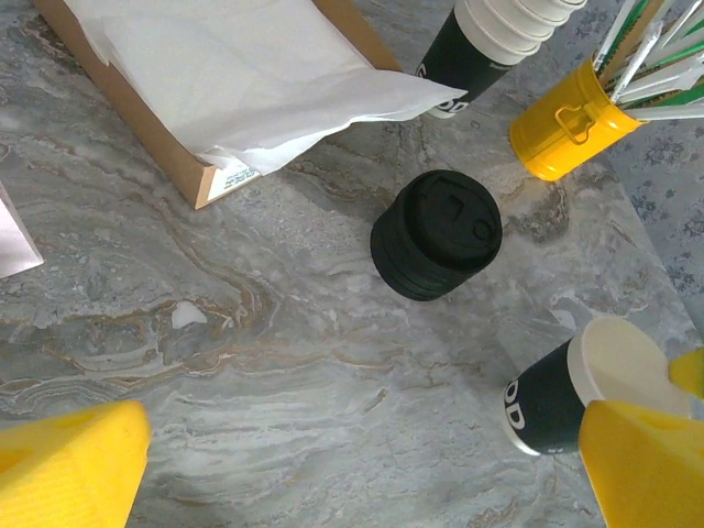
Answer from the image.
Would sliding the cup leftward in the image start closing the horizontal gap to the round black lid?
Yes.
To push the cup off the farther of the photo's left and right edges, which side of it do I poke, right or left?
Right.
